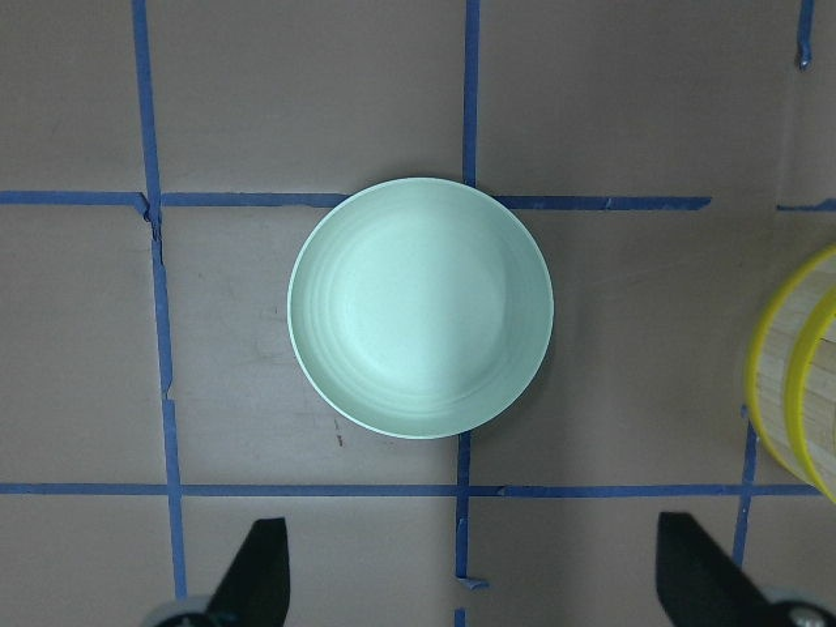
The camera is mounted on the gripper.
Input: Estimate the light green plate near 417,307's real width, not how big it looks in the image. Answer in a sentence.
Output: The light green plate near 417,307 is roughly 19.7 cm across.
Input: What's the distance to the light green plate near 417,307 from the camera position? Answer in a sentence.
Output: Along the camera's viewing axis, the light green plate near 417,307 is 47.7 cm out.
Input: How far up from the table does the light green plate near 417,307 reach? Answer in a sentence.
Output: As it sits, the light green plate near 417,307 is 2.5 cm tall.
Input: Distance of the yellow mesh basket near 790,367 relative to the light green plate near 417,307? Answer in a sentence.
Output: distance from the light green plate near 417,307 to the yellow mesh basket near 790,367 is roughly 27.7 cm
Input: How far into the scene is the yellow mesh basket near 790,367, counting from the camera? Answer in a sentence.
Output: In camera coordinates, the yellow mesh basket near 790,367 has a depth of 43.7 cm.
